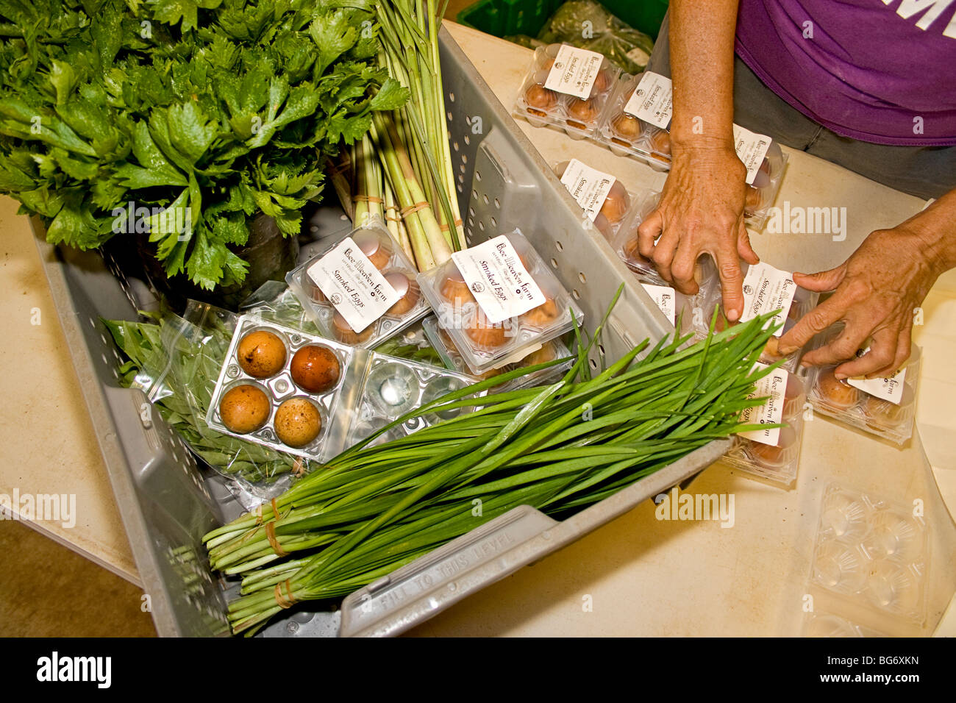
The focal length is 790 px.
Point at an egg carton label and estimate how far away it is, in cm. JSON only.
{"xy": [353, 285], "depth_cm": 58.8}
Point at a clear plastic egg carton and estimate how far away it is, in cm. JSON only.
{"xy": [504, 287], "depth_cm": 56.3}
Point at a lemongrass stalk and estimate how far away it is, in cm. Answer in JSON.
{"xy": [404, 198], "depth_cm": 65.4}
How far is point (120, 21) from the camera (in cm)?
51.4
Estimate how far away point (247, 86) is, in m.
0.488
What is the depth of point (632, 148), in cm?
77.1
